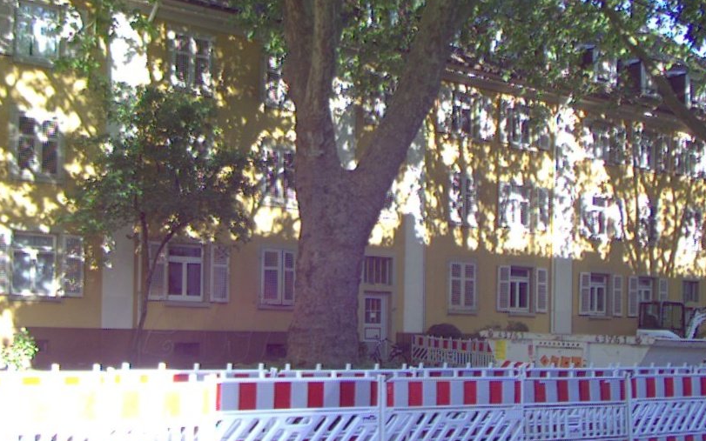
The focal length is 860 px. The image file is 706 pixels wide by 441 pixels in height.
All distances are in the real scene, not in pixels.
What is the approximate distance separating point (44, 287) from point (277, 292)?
724cm

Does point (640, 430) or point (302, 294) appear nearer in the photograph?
point (640, 430)

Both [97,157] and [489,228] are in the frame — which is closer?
[97,157]

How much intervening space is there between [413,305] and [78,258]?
11870 millimetres

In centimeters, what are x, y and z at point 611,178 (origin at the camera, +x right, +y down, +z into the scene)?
(1014, -149, 3675)

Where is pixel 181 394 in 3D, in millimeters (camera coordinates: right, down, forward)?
(-1545, 1504, 7513)

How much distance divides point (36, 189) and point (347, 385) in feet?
50.3

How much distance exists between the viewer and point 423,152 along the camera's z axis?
30333 millimetres

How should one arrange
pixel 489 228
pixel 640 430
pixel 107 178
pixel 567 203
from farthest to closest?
pixel 567 203, pixel 489 228, pixel 107 178, pixel 640 430

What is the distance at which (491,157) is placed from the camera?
106 feet

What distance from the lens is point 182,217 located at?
19717 millimetres

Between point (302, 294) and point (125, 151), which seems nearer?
point (302, 294)

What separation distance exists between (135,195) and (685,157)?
26949 mm

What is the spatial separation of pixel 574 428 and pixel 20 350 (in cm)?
1223

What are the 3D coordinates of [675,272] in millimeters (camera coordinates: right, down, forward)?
(13510, 2266, 39071)

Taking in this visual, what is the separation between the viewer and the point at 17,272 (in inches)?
839

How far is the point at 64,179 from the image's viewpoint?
22006 millimetres

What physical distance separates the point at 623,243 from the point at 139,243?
906 inches

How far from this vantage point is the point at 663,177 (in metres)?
39.0

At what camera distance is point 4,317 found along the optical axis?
20.6m

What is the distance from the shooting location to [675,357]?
48.7ft

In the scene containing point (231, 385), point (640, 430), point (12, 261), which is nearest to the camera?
point (231, 385)

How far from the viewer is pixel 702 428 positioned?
1236cm
